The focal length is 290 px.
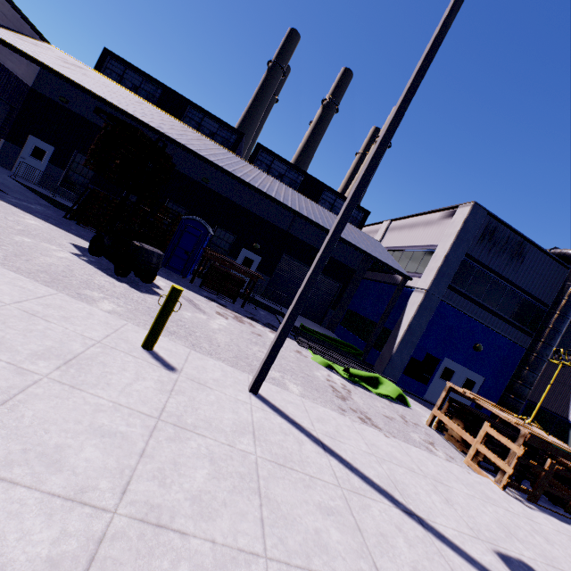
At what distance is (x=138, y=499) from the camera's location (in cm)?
236

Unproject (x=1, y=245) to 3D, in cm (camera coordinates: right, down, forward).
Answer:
(-643, -90, 646)

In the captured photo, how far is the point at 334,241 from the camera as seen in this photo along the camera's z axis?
5.26 m

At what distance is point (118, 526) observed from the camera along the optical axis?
2090 millimetres

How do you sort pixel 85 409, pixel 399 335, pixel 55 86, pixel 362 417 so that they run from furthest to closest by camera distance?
pixel 55 86 > pixel 399 335 > pixel 362 417 > pixel 85 409

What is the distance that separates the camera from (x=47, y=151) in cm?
1752

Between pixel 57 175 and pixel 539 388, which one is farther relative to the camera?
pixel 57 175

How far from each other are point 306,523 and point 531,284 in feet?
60.8

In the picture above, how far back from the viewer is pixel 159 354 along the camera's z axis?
16.2ft

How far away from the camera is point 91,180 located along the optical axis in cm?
1798

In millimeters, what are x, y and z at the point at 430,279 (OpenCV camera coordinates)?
(7383, -295, 14539)

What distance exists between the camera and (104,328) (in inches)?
191

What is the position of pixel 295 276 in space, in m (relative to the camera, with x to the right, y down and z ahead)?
(0.76, -0.69, 21.17)

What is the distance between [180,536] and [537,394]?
19735mm

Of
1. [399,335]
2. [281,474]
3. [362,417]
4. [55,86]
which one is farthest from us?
[55,86]

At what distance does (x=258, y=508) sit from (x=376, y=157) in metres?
5.51

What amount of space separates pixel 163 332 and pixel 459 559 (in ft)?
20.3

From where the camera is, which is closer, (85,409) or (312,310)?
(85,409)

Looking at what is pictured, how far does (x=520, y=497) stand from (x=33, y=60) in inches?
887

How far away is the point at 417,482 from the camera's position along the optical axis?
5.22 metres

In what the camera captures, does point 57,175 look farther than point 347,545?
Yes

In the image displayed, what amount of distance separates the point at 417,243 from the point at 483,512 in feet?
48.0

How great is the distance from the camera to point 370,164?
17.1ft
